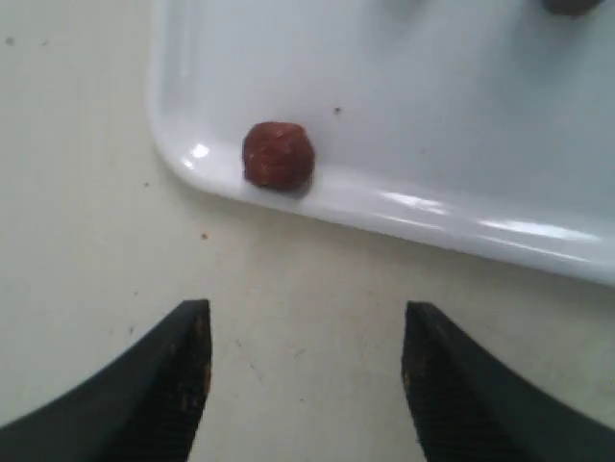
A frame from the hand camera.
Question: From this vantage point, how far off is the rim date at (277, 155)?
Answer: approximately 170 mm

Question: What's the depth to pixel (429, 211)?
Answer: approximately 177 mm

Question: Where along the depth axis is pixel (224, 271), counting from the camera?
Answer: approximately 219 mm

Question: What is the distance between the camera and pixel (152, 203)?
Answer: approximately 220 mm

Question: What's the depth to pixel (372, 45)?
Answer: approximately 171 mm

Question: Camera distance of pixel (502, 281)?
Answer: approximately 182 mm

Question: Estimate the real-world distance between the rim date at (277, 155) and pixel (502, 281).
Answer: approximately 98 mm

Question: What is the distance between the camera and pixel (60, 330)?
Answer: approximately 262 mm

